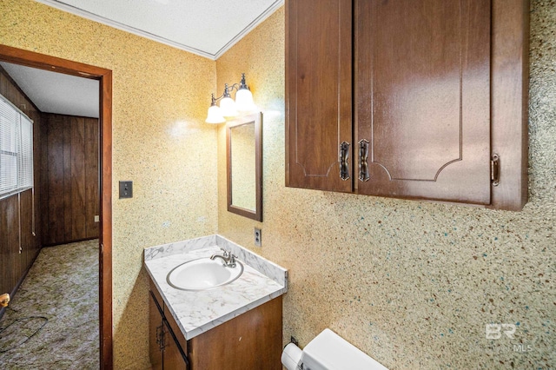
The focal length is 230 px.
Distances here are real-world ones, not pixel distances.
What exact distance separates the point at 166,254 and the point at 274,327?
100 cm

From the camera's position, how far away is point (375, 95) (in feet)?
2.26

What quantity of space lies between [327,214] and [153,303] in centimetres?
135

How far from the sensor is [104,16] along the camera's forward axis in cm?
150

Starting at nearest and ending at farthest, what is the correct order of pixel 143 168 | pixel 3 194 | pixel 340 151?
pixel 340 151, pixel 143 168, pixel 3 194

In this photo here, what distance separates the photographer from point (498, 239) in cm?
68

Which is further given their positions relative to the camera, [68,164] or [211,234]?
[68,164]

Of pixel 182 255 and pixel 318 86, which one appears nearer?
pixel 318 86

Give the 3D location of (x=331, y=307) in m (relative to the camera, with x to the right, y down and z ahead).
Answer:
(0.26, 0.59, 1.14)

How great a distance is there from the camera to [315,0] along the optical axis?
86 cm

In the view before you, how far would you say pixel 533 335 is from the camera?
2.07 feet

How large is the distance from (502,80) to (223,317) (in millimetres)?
1240

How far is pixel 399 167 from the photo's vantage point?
0.64 meters

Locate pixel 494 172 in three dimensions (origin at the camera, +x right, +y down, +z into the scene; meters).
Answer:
(0.45, -0.03, 0.49)

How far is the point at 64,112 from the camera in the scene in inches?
168

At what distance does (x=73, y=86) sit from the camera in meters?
3.01

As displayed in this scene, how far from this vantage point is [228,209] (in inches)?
74.8

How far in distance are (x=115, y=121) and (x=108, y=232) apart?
2.49 feet

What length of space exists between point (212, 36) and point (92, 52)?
2.56ft

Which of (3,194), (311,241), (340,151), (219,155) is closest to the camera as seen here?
(340,151)

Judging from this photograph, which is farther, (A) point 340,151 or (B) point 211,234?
(B) point 211,234

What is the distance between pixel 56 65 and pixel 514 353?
2445 mm

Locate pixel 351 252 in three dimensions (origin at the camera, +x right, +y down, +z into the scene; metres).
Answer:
(0.33, 0.30, 1.05)
